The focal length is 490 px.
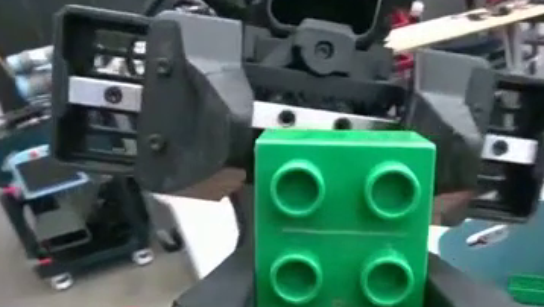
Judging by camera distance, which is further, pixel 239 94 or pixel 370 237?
pixel 239 94

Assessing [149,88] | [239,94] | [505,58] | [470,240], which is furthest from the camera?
[505,58]

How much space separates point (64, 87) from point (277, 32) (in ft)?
0.269

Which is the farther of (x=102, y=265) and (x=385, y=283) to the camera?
(x=102, y=265)

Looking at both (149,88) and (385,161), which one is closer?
(385,161)

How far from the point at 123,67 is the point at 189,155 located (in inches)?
2.17

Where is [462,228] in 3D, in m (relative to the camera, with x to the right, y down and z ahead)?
(0.235, 0.093, 0.593)

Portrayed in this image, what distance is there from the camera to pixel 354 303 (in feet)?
0.287

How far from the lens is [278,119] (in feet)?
0.563

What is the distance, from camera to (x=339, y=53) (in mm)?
181

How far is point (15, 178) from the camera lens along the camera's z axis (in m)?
2.370

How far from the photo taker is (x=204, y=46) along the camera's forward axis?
6.10 inches

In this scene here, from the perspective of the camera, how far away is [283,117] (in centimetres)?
17.3

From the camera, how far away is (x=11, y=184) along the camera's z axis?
2414mm

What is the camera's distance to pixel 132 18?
176 millimetres

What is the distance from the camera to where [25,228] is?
2.550m

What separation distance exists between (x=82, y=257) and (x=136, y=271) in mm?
289

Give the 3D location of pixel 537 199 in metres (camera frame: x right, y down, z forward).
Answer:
(0.102, 0.018, 0.184)

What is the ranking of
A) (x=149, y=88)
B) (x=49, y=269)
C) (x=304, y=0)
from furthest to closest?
(x=49, y=269), (x=304, y=0), (x=149, y=88)

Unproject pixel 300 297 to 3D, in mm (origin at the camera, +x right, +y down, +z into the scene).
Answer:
(5, 25, 85)

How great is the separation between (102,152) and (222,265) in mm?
112

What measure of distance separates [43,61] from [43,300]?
3.886 ft

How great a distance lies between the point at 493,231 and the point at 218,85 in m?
0.582
